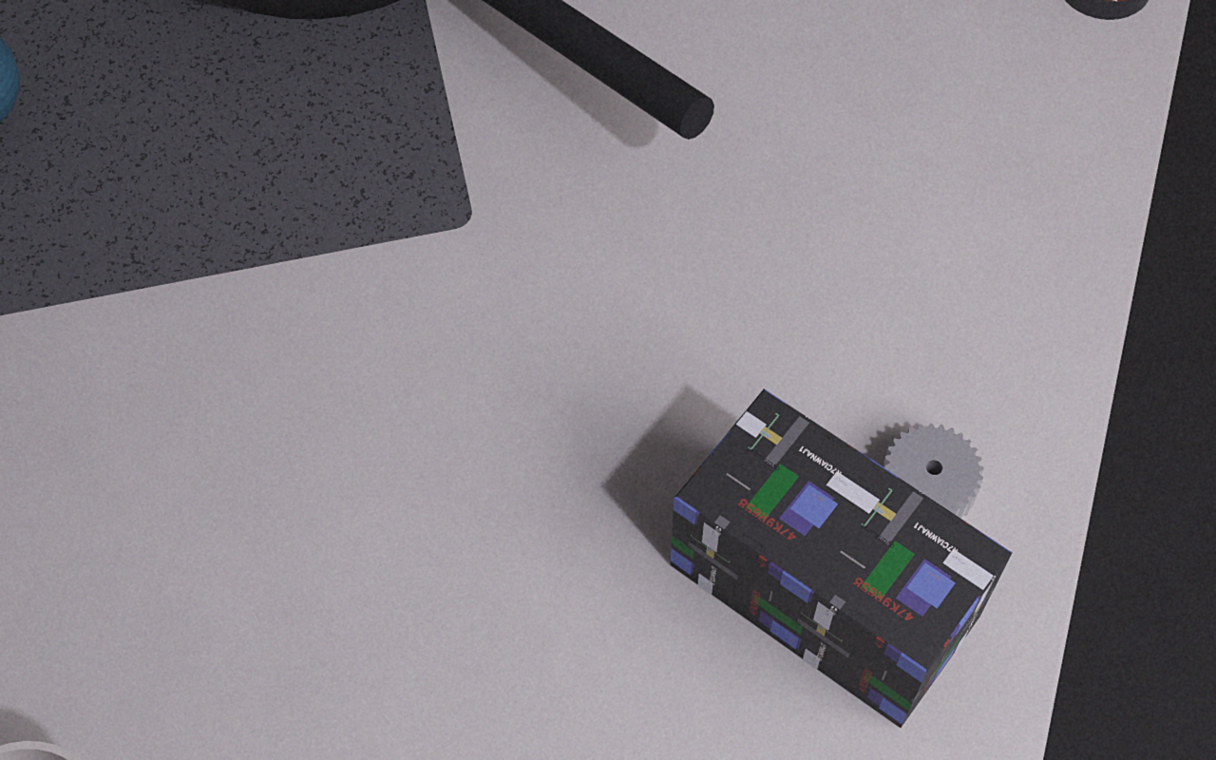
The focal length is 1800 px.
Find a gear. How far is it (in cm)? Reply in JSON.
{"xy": [938, 465], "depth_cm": 79.6}
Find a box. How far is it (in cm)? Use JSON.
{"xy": [833, 556], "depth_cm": 71.4}
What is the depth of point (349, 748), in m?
0.757
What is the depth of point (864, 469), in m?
0.732
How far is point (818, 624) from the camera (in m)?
0.729
